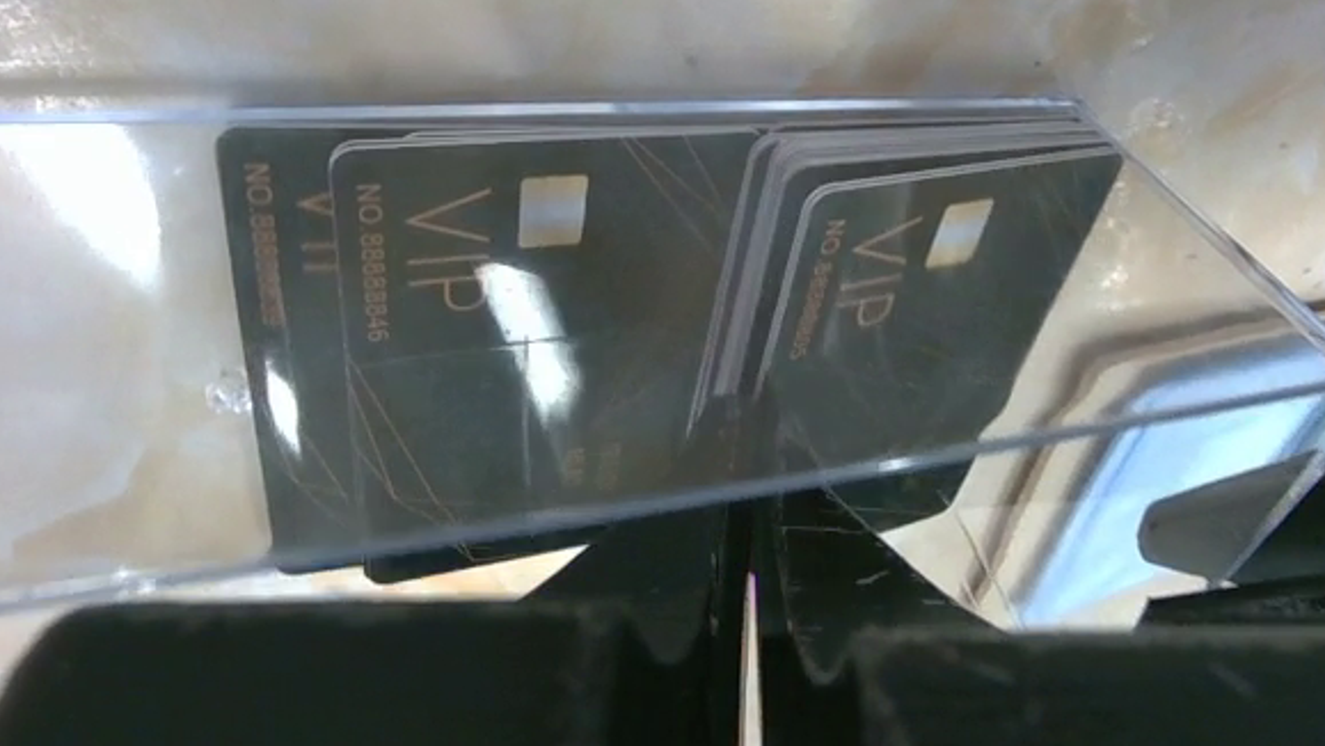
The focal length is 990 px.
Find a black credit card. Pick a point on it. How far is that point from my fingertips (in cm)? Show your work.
Where the fingertips would meet: at (748, 435), depth ≈ 14.9 cm
Black credit card: at (534, 250), depth ≈ 13.3 cm
Forward = object depth - fingertip depth = 13.3 - 14.9 = -1.6 cm
Right of the fingertips ≈ -2.9 cm
Down from the fingertips ≈ -2.7 cm
Distance = sqrt(forward^2 + right^2 + down^2) = sqrt((-1.6)^2 + (-2.9)^2 + (-2.7)^2) = 4.3 cm
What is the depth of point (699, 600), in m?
0.078
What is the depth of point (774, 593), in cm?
8.1
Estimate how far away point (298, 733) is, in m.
0.031
